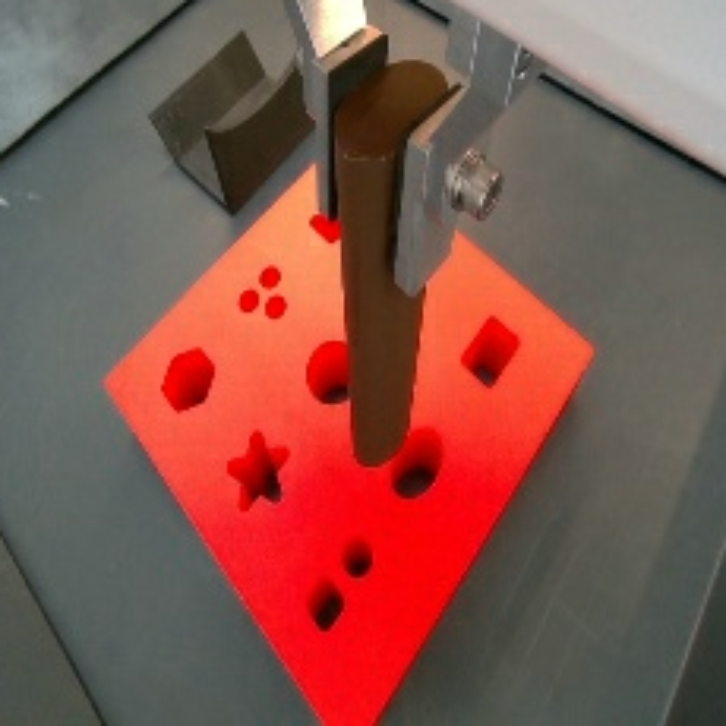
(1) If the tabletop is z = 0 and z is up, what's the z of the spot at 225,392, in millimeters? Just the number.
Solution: 49
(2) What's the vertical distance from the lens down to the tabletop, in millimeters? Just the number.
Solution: 329
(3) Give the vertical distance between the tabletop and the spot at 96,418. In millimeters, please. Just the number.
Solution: 0
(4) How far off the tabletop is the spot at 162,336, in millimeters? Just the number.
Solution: 50
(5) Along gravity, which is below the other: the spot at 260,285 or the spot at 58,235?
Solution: spot at 58,235
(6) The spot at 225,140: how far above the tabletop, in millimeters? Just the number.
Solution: 58
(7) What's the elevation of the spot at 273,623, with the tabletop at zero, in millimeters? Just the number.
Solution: 50
